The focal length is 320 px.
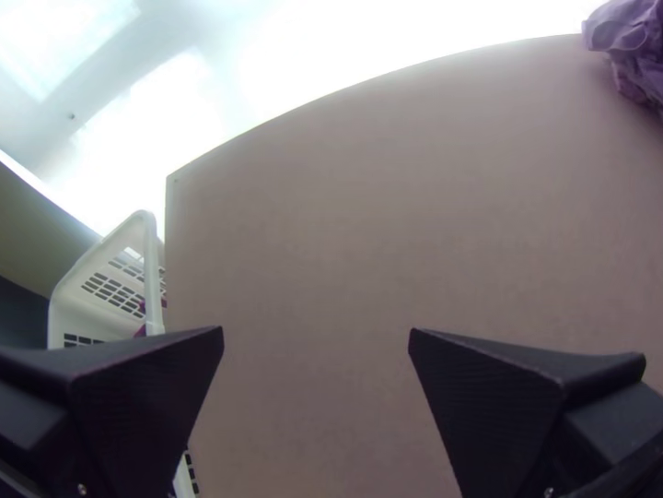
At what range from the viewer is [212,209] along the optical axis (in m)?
0.45

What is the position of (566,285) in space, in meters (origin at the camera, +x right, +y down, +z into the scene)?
(0.250, 0.037, 0.268)

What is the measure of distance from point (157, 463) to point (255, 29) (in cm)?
64.7

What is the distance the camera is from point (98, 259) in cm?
50.7

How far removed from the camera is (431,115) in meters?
0.41

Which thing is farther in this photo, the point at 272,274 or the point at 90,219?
the point at 90,219

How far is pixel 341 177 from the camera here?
0.41 m

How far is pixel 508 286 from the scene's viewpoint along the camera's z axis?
0.29m

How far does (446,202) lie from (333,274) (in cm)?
15.4

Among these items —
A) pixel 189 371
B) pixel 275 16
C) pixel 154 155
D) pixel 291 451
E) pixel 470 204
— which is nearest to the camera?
pixel 189 371

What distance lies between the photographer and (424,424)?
254 mm

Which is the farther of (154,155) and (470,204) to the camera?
(154,155)

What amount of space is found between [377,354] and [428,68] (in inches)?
18.22

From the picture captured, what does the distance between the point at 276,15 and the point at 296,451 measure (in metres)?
0.68

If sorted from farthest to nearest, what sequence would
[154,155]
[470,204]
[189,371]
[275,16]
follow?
[154,155]
[275,16]
[470,204]
[189,371]

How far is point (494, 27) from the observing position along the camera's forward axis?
530 mm

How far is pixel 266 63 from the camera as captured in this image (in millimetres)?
550

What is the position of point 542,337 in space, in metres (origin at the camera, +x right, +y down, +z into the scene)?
(0.210, 0.086, 0.255)

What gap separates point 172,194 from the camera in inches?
19.54

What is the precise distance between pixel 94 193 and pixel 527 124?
36.42 inches

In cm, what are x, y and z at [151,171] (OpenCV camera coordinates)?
(-43.0, -18.8, 66.1)

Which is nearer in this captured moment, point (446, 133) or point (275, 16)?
point (446, 133)

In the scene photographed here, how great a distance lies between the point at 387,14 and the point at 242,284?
59.0cm
